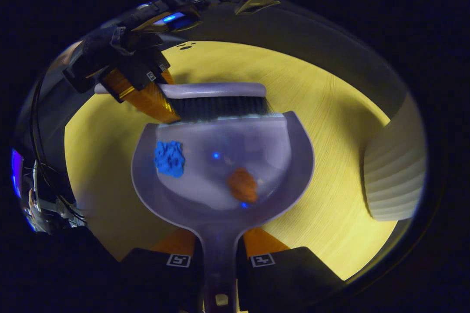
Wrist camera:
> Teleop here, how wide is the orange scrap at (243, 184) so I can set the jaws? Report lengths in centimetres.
3.3 cm.
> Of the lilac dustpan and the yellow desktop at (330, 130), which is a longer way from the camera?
The yellow desktop.
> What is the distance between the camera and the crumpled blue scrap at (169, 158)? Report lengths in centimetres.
17.3 cm.
